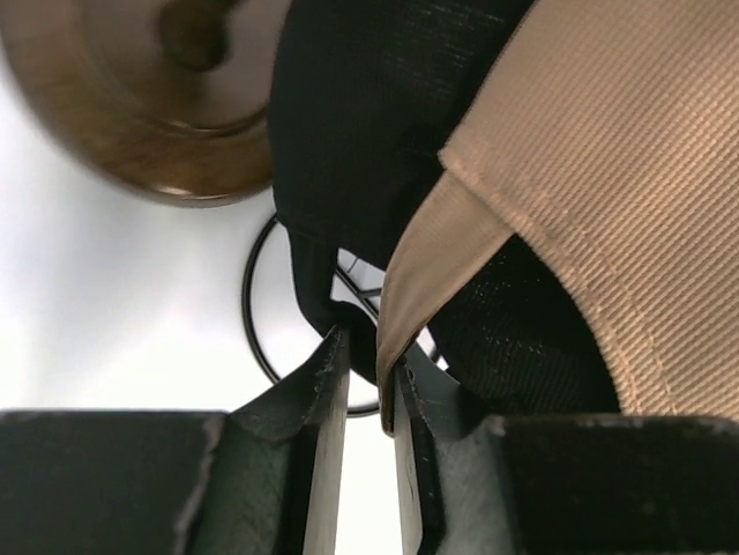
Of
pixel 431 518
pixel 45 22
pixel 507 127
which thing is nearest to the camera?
pixel 431 518

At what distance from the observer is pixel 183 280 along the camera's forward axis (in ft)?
0.76

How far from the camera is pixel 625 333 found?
0.08 metres

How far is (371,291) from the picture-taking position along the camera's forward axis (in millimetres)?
283

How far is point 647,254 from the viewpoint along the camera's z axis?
0.264 feet

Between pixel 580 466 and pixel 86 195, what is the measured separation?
0.24m

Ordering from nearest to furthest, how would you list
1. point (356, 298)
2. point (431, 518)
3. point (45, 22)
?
point (431, 518) < point (45, 22) < point (356, 298)

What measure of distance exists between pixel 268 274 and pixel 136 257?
67 mm

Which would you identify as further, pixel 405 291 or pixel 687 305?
pixel 405 291

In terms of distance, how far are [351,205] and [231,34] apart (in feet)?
0.54

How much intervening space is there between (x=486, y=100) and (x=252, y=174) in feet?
0.55

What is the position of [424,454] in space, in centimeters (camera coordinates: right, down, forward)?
(0.7, 2.4, 6.1)

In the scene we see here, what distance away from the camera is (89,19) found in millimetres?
195

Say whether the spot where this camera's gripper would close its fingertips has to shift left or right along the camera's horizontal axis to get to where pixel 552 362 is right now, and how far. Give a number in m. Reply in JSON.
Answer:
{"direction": "right", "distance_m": 0.041}

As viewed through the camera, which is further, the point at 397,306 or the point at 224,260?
the point at 224,260

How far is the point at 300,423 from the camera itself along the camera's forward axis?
0.234ft

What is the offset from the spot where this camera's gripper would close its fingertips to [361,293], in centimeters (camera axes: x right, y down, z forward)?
(-0.5, -1.0, 13.1)

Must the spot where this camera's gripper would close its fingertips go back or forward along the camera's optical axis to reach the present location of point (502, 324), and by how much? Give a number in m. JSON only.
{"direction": "back", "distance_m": 0.047}

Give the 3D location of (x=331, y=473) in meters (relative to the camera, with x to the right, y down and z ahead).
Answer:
(-0.009, 0.040, 0.093)

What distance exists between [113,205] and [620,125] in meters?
0.22

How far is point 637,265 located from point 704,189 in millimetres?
16

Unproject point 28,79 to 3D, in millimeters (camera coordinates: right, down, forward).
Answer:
(-144, -84, 187)

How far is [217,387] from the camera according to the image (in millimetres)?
238

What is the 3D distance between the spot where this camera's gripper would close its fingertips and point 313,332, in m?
0.12

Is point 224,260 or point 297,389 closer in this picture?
point 297,389

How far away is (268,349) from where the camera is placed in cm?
25.1

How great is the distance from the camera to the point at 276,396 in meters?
0.09
